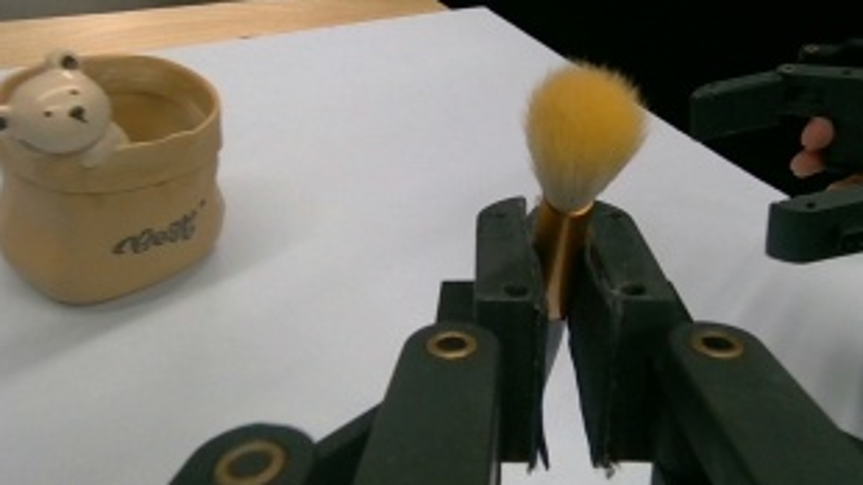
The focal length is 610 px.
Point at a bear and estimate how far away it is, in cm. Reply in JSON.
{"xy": [54, 115], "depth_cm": 18.8}
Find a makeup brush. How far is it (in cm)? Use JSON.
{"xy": [588, 115], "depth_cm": 8.0}
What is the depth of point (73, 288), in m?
0.235
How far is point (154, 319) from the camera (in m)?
0.252
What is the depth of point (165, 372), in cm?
23.6
